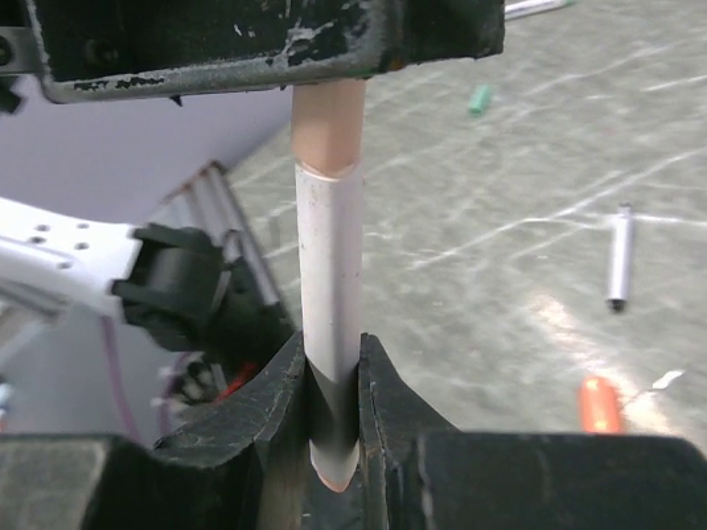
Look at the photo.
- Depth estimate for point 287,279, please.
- 20.9 in
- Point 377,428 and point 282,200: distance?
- 21.0 in
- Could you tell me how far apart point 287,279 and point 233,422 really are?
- 17.7 in
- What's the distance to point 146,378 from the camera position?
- 21.7 in
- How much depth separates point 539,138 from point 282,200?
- 5.2 in
